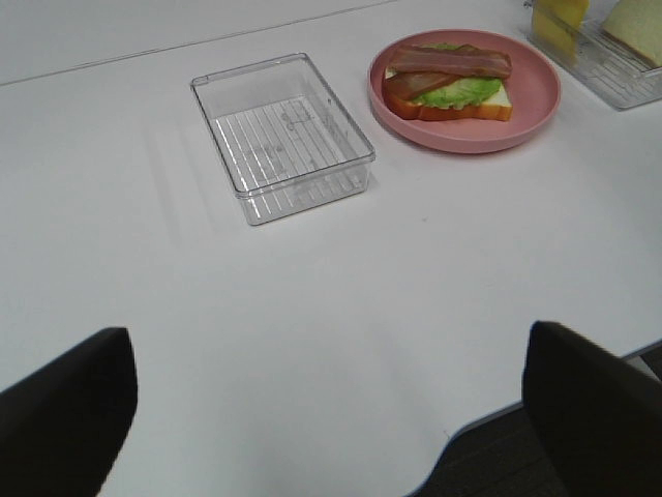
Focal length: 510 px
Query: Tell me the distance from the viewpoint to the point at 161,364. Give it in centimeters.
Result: 38.4 cm
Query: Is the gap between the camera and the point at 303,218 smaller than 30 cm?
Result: no
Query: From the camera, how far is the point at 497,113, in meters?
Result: 0.553 m
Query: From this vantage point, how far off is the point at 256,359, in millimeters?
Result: 385 mm
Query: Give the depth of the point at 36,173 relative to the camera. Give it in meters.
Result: 0.523 m
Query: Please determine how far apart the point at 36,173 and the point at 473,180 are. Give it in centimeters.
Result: 44.0 cm
